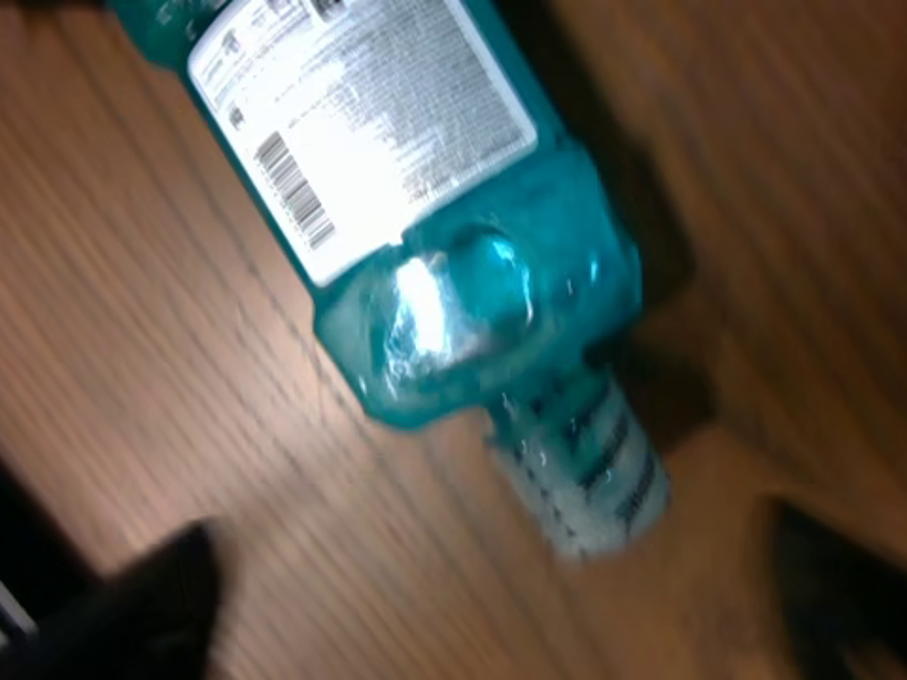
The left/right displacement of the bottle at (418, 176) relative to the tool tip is 0.011 m left.
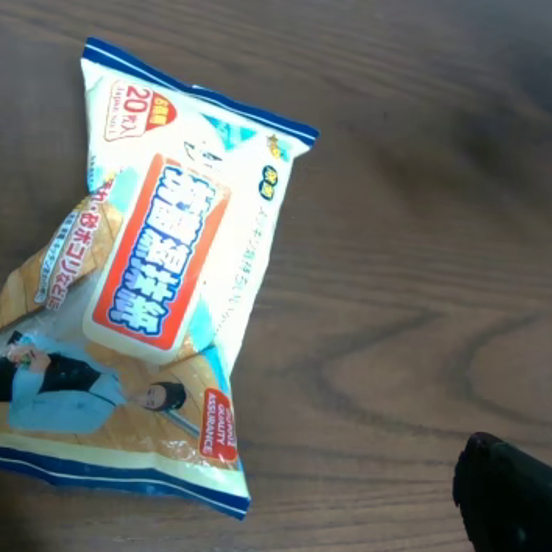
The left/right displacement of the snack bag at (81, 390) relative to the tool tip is 0.052 m left.
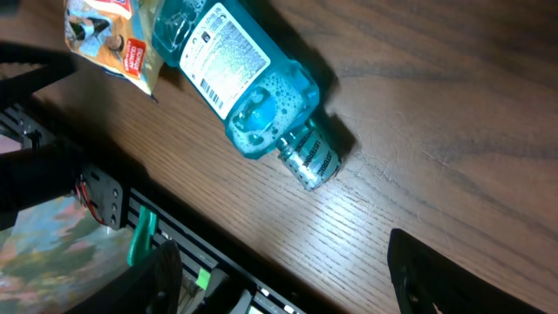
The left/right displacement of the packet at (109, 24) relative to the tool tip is 0.144 m left.
